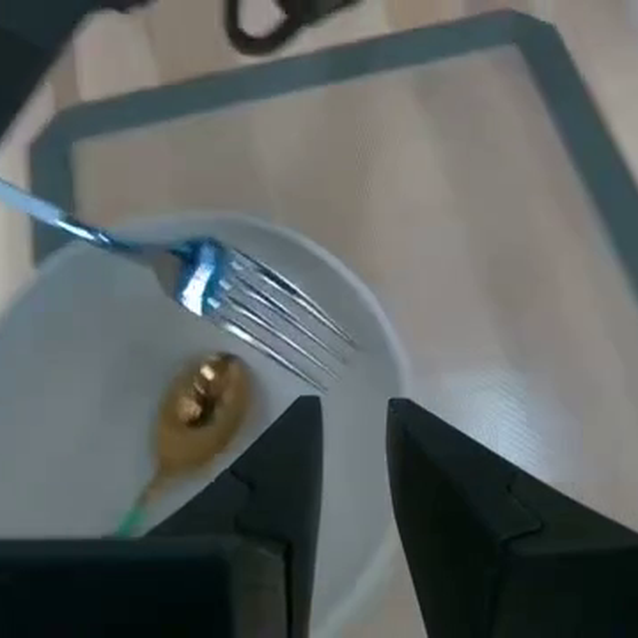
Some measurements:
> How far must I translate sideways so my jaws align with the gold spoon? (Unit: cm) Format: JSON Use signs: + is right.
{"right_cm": -5.1}
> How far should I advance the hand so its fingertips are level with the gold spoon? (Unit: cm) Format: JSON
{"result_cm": 11.6}
